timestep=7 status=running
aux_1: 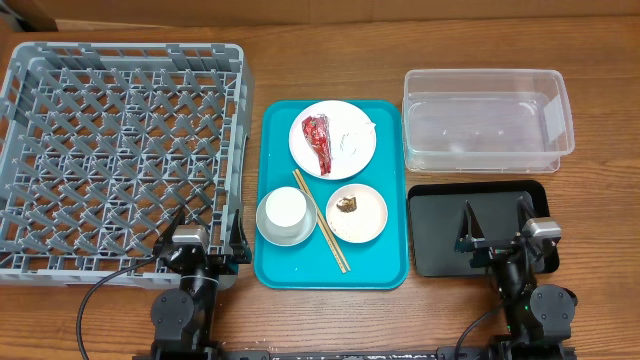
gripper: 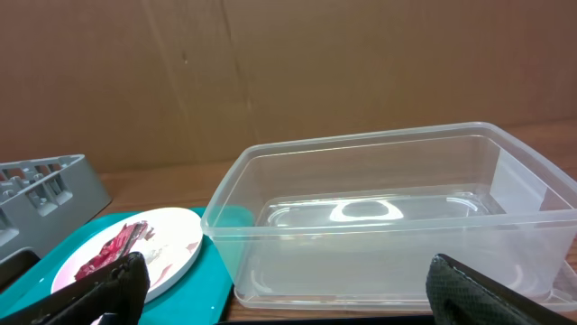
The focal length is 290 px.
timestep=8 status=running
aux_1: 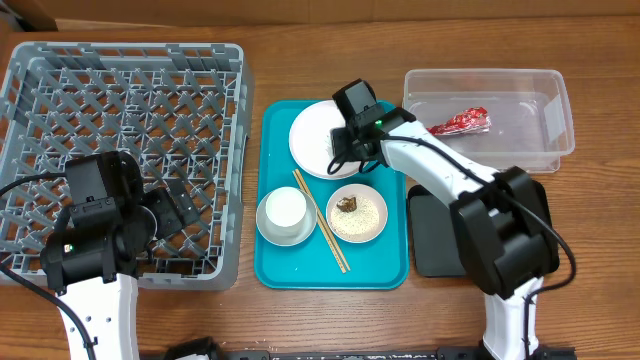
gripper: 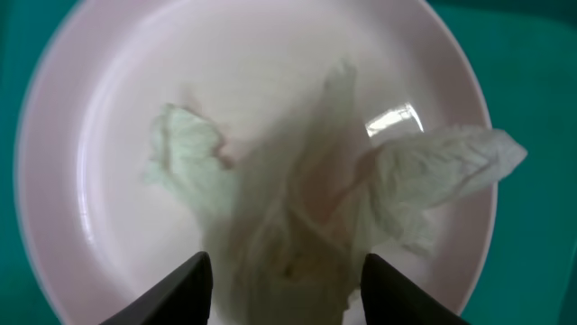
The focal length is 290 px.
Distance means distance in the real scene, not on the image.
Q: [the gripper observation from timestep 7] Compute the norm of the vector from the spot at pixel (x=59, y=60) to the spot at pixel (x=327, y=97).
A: About 55.9 cm
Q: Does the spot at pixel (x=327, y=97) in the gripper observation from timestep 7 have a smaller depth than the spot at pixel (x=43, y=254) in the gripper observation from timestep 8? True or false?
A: False
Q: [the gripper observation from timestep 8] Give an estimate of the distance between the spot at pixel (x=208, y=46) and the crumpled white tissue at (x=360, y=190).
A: About 8.8 cm
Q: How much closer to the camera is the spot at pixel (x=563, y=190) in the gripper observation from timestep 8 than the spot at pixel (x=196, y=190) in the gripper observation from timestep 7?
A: 45.1 cm
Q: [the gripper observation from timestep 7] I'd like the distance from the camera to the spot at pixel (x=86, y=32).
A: About 56.7 cm
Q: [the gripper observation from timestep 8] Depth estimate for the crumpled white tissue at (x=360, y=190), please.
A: About 11.1 cm
